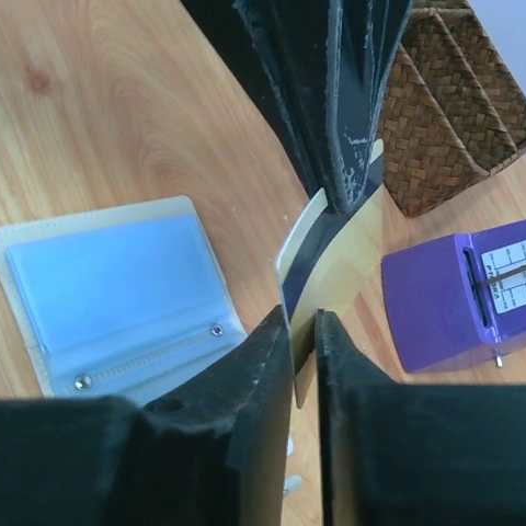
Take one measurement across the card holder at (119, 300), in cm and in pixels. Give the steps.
True size ≈ 10.2 cm
Opposite edges: (22, 334), (215, 259)
Apparent size = √((215 - 22)² + (334 - 259)²) = 207 px
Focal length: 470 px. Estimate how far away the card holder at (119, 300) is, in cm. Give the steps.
Depth = focal length · true size / apparent size = 470 · 10.2 / 207 = 23.2 cm
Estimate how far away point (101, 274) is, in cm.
22.8
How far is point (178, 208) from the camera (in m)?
0.269
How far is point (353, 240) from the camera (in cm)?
15.5
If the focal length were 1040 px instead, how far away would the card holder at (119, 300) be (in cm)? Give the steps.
Depth = focal length · true size / apparent size = 1040 · 10.2 / 207 = 51.2 cm
